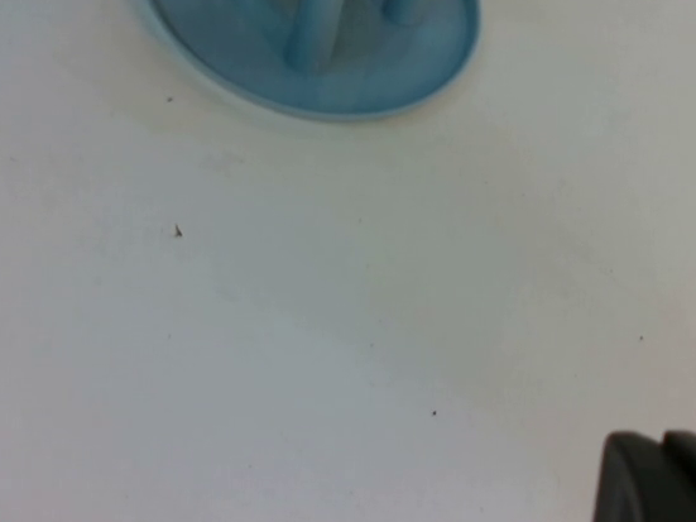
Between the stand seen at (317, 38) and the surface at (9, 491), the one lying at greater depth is the stand seen at (317, 38).
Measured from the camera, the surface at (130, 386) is 30.9 centimetres away.
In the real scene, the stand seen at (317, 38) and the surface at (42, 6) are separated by 13.5 centimetres, point to point.
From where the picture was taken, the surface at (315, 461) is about 31.3 centimetres away.
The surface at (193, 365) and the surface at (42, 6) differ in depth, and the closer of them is the surface at (193, 365).
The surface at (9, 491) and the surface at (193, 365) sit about 8.1 centimetres from each other.
